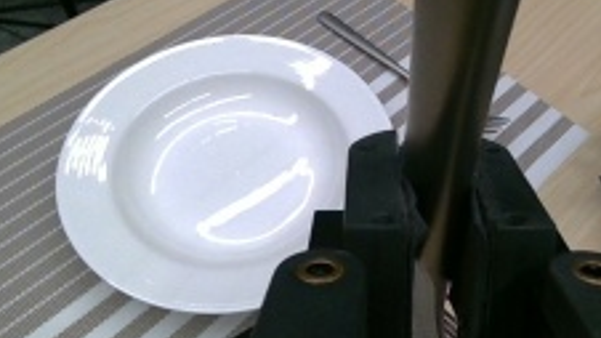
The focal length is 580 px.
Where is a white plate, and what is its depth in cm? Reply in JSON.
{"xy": [203, 161], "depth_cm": 39.0}
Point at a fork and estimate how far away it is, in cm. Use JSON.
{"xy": [341, 27], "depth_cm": 48.5}
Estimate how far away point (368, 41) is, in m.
0.477
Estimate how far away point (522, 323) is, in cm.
8.1
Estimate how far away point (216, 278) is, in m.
0.323
